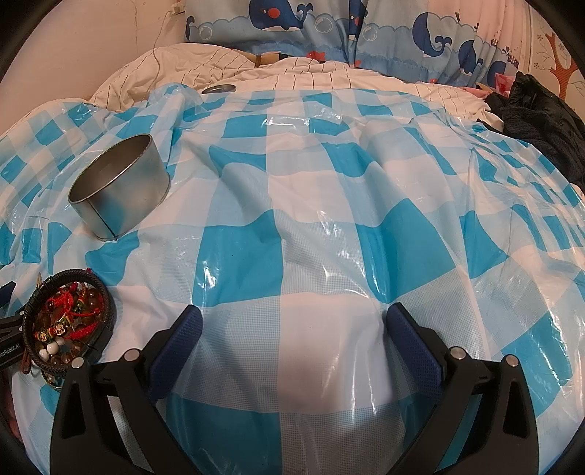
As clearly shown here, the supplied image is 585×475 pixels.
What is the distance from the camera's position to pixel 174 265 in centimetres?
12.7

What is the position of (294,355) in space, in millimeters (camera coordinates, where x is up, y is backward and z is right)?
(-51, -95, 0)

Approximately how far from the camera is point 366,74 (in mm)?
661

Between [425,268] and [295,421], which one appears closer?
[295,421]

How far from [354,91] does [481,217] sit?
37.9 centimetres

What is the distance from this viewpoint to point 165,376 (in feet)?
0.212

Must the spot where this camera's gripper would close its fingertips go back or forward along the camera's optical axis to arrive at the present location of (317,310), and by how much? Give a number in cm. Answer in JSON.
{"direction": "back", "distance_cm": 2.1}

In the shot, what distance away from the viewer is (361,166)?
0.187 m

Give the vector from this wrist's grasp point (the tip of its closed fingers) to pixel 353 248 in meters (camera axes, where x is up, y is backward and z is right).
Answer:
(0.034, -0.006, 0.035)

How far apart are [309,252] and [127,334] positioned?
12.0 cm

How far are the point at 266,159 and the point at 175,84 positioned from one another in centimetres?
32.3

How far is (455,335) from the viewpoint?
82 mm

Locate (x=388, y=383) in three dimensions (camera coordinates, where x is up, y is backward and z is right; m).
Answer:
(-0.064, -0.083, 0.043)

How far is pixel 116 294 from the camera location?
0.357 ft

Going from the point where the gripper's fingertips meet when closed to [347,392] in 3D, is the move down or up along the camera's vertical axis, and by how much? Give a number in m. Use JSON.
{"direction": "down", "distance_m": 0.028}

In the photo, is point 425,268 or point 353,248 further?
point 353,248

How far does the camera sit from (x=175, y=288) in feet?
0.387

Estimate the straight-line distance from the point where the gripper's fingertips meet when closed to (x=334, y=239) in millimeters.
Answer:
46

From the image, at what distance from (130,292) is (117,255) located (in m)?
0.046

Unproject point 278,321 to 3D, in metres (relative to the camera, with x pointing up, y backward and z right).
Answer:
(-0.038, -0.107, -0.008)

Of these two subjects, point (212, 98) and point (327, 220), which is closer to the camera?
point (327, 220)

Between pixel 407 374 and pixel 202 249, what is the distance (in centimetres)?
13.6

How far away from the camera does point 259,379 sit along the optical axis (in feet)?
0.286

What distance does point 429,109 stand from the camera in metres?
0.340

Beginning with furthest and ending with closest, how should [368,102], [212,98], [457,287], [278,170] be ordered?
[212,98] > [368,102] > [278,170] > [457,287]

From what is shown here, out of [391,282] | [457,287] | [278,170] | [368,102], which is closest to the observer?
[457,287]

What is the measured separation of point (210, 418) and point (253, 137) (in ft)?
0.906
